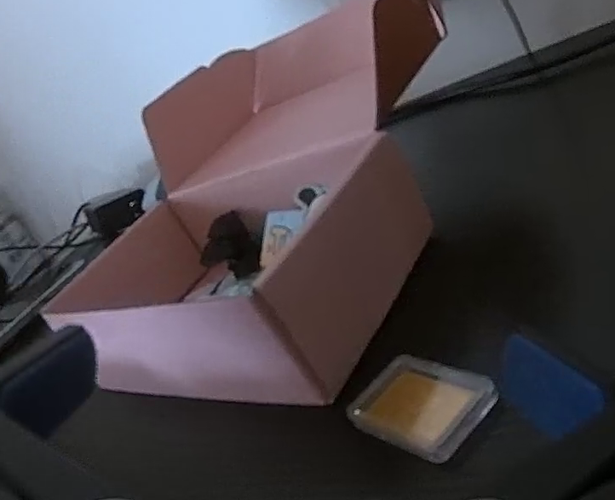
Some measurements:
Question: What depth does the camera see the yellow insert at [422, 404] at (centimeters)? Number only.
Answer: 20.6

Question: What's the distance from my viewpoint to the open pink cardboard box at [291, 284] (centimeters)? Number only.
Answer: 22.4

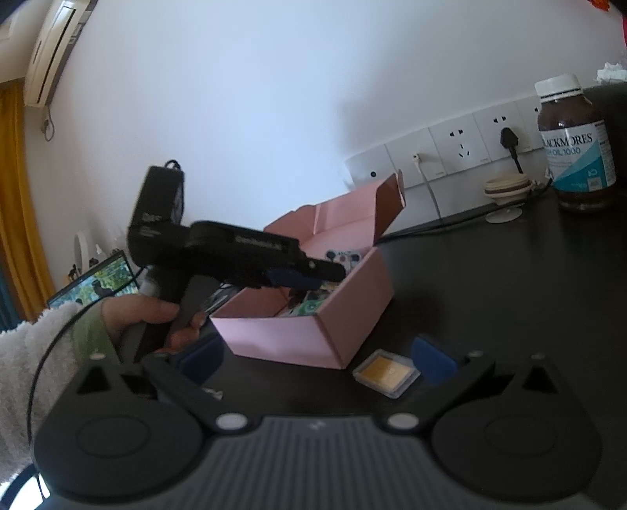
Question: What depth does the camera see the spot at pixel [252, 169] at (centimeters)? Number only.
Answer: 61.3

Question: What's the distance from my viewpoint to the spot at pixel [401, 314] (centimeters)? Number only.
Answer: 26.7

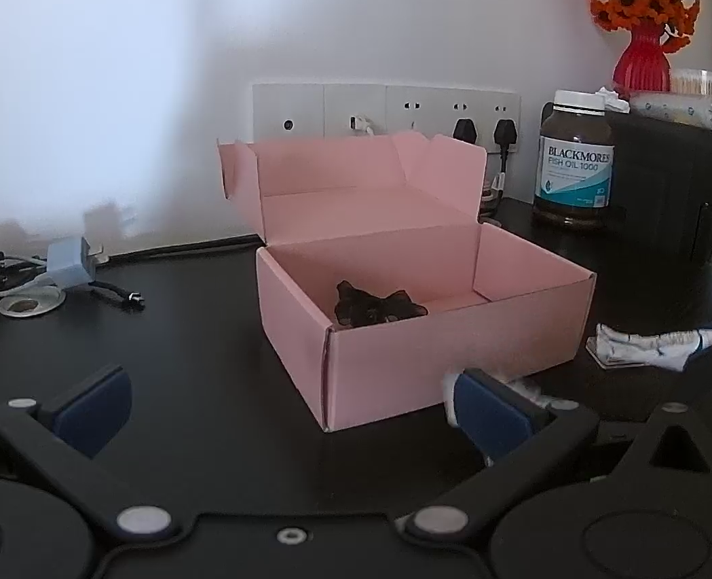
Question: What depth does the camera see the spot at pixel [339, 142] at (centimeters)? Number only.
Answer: 44.6

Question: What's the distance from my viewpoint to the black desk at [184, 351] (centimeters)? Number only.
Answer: 30.3

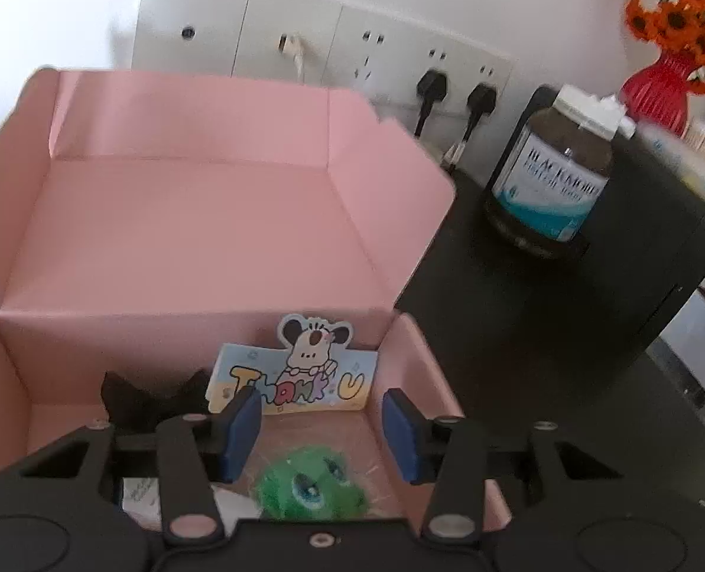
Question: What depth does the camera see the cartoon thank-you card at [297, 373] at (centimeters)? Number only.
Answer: 18.7

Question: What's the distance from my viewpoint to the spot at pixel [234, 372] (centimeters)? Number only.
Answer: 16.8

